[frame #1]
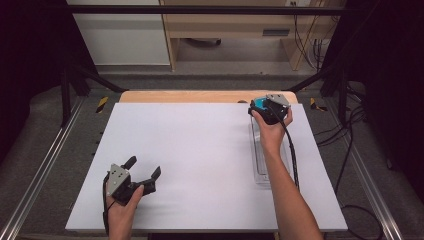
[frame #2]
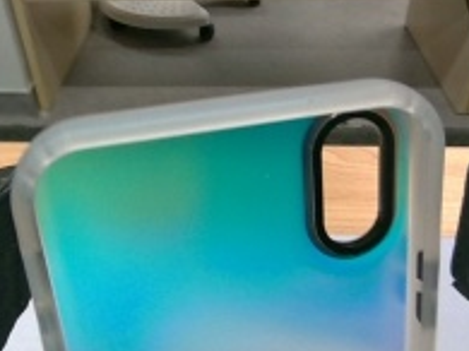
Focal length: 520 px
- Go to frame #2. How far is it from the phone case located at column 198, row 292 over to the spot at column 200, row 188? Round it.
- 2 cm.
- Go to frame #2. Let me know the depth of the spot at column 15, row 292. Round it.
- 8 cm.
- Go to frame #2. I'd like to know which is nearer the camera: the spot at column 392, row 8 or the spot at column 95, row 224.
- The spot at column 95, row 224.
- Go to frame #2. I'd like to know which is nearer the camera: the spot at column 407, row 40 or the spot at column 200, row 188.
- The spot at column 200, row 188.
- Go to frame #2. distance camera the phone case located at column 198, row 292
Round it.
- 8 cm.
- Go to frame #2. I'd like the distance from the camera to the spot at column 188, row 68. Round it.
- 166 cm.
